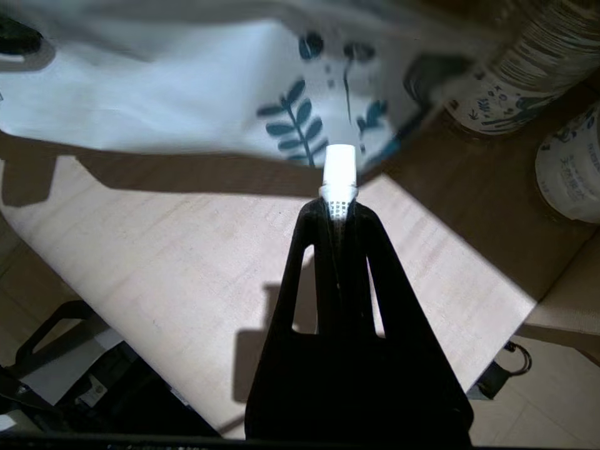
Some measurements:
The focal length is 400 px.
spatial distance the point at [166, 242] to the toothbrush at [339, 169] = 192 millimeters
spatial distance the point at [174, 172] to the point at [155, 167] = 14 millimeters
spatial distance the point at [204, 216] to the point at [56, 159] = 117 millimeters
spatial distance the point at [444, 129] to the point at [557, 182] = 83 millimeters
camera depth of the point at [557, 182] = 235 millimeters
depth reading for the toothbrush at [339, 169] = 118 millimeters
